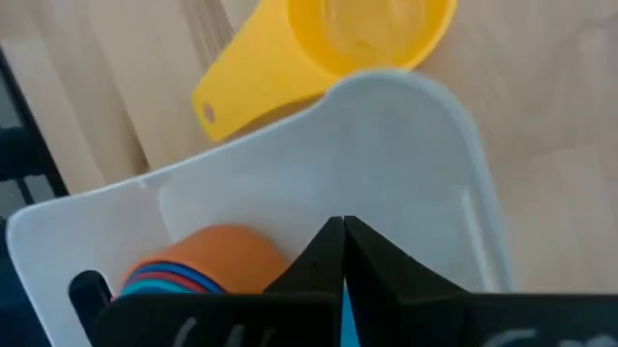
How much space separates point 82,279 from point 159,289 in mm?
66

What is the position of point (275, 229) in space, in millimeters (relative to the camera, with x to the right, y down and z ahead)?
(-20, 31, 180)

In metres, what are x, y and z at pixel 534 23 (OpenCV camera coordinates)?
(0.088, -0.059, 0.121)

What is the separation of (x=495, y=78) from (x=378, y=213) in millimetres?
79

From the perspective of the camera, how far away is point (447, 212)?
5.72 inches

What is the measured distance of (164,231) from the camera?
213 mm

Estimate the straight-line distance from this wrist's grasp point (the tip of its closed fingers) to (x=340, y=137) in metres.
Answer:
0.058

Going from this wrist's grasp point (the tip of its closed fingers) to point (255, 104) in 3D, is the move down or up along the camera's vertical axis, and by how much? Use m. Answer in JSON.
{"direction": "up", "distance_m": 0.050}

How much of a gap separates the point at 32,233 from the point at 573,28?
239 mm

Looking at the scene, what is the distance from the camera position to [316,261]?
0.232 ft

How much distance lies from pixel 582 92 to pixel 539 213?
0.052 metres

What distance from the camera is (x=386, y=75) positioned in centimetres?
7.2

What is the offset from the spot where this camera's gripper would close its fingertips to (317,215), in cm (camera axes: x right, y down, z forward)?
(-0.7, 0.3, 6.1)

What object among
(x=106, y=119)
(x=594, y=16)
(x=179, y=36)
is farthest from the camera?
(x=106, y=119)

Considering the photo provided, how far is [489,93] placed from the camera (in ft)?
0.430

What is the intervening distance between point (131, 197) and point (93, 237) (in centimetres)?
2.9

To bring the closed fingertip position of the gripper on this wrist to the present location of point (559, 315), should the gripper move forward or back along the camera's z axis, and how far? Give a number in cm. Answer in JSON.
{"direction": "back", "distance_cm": 7.4}

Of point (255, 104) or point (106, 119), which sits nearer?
point (255, 104)

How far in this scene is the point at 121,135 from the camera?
8.18 inches

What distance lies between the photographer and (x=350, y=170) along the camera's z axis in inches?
6.22

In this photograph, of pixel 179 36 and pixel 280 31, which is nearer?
pixel 280 31

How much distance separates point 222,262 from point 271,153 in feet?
0.205

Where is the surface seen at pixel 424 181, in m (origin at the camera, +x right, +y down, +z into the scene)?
(0.053, 0.003, 0.145)

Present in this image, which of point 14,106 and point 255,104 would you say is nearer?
point 255,104

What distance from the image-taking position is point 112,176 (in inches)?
8.65

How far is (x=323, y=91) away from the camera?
0.122m

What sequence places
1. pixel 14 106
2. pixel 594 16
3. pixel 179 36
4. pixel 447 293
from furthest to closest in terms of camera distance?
pixel 14 106
pixel 179 36
pixel 594 16
pixel 447 293
